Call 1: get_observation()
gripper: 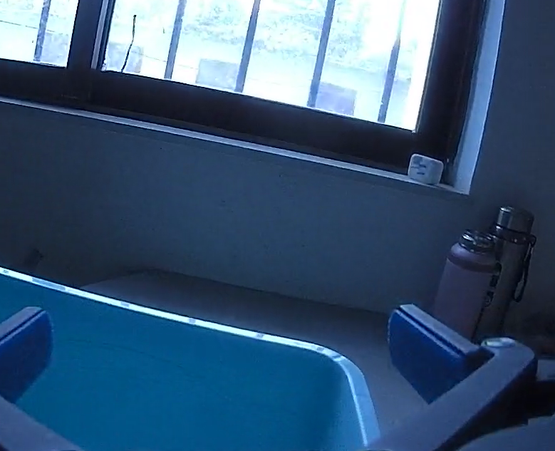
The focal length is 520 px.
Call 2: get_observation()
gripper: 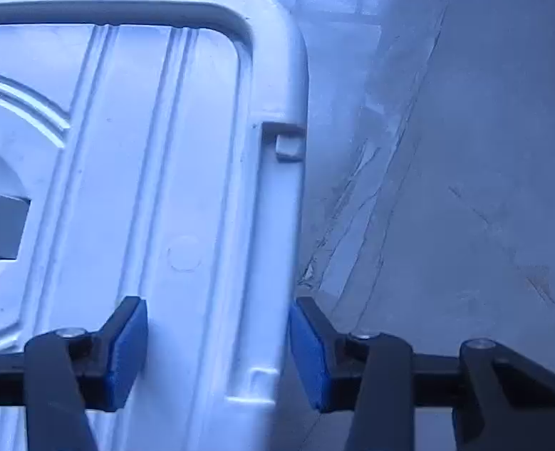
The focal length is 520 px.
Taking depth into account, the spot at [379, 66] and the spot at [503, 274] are 17.5 cm apart.
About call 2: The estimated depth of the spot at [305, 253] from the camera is 33.2 cm.
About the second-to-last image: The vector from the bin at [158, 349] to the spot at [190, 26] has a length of 76.2 cm.
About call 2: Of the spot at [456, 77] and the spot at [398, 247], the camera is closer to the spot at [398, 247].
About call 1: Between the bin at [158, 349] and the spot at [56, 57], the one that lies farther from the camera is the spot at [56, 57].
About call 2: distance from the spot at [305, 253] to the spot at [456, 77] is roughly 17.8 cm
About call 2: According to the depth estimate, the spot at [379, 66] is 37.9 cm from the camera.
